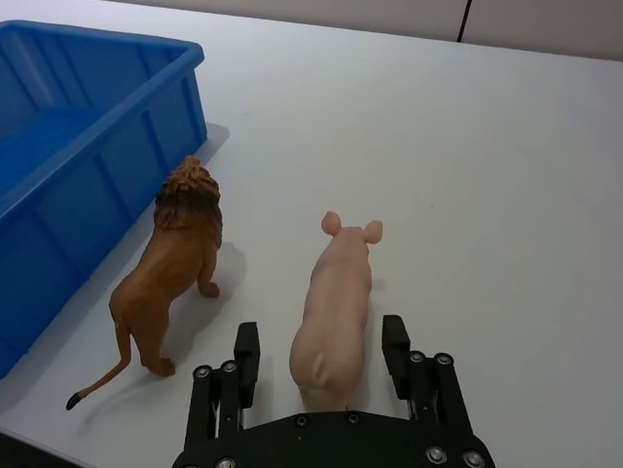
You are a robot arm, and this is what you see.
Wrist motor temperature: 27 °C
Q: depth from camera for pixel (616, 248)
(in m) Roughly is fine.
A: Pixel (616, 248) sits about 0.24 meters away.
Q: hey which is further back, the reddish-brown lion at (176, 274) or pixel (364, 170)
A: Pixel (364, 170), by depth.
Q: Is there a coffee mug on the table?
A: No, there's no mug.
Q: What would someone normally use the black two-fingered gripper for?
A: It is normally used for grasping and picking up objects.
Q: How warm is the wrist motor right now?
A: 27 °C
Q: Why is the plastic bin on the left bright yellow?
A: The bin on the left is actually blue, not yellow.
Q: Which is nearer in depth, pixel (153, 122) or pixel (29, 178)?
A: Pretty sure it's pixel (29, 178).
Q: What is the depth value of the white table at (487, 146), in m? Roughly is fine.
A: 0.31 meters, roughly.
